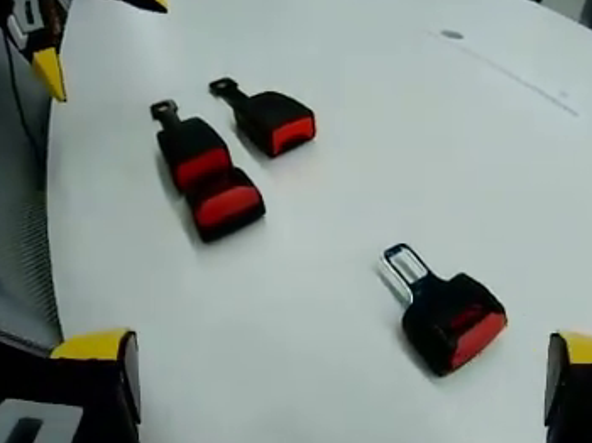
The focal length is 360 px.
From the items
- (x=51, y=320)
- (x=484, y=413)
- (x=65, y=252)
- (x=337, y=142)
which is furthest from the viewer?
(x=337, y=142)

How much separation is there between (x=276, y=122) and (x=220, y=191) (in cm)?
8.9

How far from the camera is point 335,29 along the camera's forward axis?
1.623 ft

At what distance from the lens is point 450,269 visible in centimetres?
22.9

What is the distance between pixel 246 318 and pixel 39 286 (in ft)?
0.539

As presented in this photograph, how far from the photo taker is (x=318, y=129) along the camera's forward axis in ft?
1.115

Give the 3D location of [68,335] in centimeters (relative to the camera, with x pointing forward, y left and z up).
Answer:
(19.5, 15.2, -7.9)

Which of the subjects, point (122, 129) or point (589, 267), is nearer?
point (589, 267)

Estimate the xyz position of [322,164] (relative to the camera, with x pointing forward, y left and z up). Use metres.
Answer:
(0.304, -0.022, 0.048)

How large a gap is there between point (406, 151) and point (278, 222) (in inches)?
5.62

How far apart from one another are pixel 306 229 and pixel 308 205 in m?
0.023

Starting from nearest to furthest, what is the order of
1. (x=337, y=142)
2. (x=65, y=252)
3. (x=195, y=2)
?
(x=65, y=252)
(x=337, y=142)
(x=195, y=2)

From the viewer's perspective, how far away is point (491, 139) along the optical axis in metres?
0.330

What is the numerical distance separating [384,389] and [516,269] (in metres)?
0.133

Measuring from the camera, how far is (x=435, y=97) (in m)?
0.387

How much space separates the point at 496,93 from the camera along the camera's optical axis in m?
0.398

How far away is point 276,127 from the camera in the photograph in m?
0.294

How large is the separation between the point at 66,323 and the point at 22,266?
0.246 ft

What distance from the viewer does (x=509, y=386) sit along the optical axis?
16.9 cm

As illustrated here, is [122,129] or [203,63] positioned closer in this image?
[122,129]

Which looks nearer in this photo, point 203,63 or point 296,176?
point 296,176

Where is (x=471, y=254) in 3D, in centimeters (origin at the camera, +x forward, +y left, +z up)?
(23.6, -12.5, -2.6)

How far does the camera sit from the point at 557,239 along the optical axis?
0.239 metres
